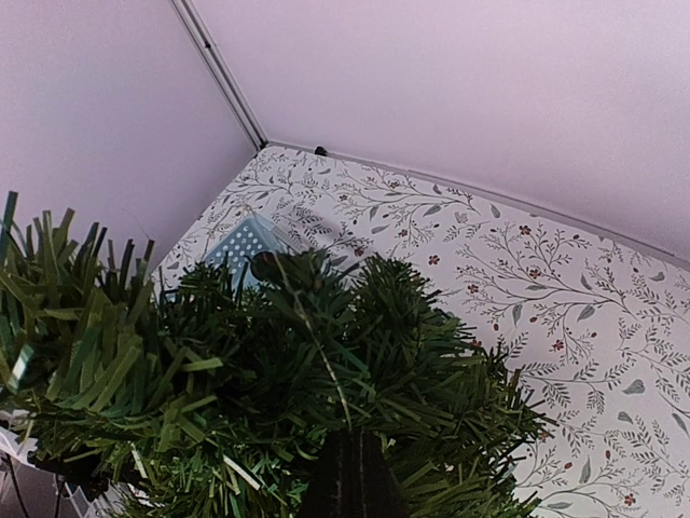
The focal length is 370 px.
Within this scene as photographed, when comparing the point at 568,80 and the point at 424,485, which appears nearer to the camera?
the point at 424,485

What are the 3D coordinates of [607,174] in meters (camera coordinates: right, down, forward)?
(0.354, -0.113, 0.404)

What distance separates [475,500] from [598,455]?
1.105ft

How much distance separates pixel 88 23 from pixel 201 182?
1.465ft

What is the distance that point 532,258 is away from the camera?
47.1 cm

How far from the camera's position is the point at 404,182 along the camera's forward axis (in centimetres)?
62.5

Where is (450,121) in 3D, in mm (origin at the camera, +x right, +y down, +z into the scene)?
(156, -205, 515)

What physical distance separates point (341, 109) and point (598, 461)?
66.7cm

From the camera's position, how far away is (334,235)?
60.2cm

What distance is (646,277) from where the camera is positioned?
391mm

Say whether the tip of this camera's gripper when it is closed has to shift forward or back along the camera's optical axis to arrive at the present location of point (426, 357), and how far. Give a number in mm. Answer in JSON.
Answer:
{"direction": "forward", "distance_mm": 35}

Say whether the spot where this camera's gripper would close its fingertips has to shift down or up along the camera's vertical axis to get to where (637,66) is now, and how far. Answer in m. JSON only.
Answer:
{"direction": "up", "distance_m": 0.258}

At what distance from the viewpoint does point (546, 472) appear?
0.32 metres

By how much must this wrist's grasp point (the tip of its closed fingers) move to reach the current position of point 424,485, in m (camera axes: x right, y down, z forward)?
(0.024, 0.021, 0.008)

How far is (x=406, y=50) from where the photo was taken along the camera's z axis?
1.491 ft

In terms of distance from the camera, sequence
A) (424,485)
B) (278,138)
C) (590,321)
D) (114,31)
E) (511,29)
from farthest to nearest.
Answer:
1. (278,138)
2. (114,31)
3. (590,321)
4. (511,29)
5. (424,485)

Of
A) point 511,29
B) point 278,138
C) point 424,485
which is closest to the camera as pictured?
point 424,485

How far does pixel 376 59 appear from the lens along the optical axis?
1.635ft

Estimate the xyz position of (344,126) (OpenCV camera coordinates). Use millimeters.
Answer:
(-5, -248, 672)

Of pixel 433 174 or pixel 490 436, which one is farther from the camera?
pixel 433 174

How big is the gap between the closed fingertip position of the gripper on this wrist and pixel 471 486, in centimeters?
5.2

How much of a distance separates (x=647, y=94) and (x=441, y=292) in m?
0.37

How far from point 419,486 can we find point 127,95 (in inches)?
30.18

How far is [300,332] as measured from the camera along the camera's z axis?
4.76 inches

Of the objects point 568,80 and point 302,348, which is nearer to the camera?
point 302,348

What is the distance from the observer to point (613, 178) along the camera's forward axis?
402 mm

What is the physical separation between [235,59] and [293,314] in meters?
0.73
